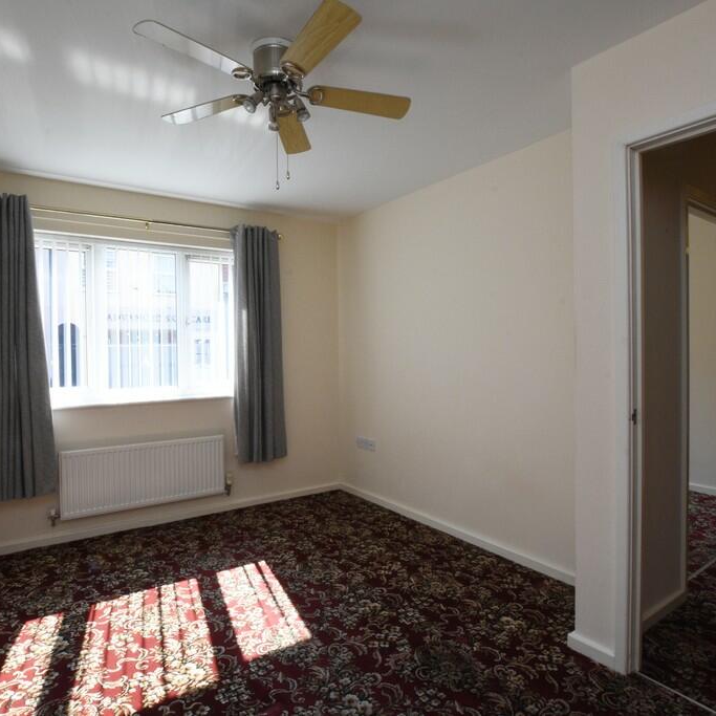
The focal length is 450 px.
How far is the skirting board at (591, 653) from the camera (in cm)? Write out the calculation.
Edges: (566, 637), (616, 664)
Physical size ~ 22.6 cm
Size in the image = sqrt((616 - 566)**2 + (664 - 637)**2) = 57 px
Distance = focal length * physical size / size in the image = 450 * 22.6 / 57 = 178.4 cm
